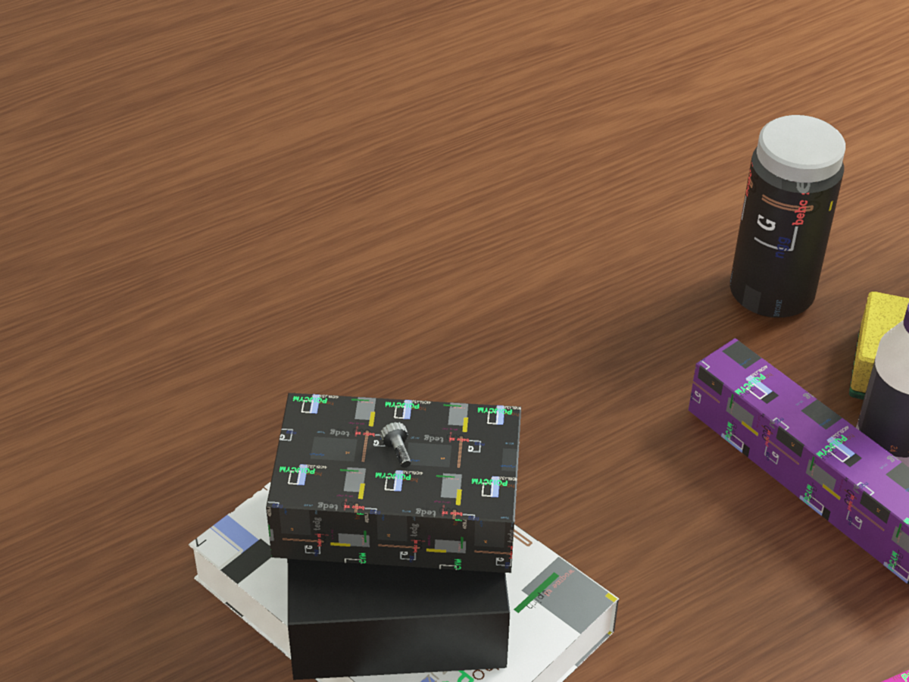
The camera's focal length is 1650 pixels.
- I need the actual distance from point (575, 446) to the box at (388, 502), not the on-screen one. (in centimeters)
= 23.3
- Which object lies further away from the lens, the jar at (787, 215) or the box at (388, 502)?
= jar
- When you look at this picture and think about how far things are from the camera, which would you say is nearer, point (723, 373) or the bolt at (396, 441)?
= bolt at (396, 441)
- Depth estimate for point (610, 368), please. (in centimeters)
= 112.0
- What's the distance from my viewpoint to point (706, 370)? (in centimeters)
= 105.6
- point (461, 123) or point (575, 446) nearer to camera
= point (575, 446)
